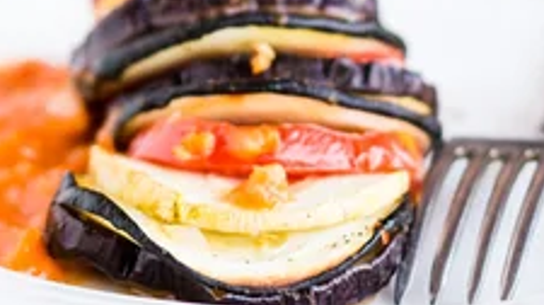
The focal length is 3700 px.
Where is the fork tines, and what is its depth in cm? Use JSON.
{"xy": [494, 209], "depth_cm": 73.2}
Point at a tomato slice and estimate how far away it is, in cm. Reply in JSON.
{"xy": [276, 148], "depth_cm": 70.6}
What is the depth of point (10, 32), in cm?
83.7
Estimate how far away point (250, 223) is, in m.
0.687
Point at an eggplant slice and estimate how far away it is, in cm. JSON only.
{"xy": [177, 279], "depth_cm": 68.5}
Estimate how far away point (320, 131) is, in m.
0.713
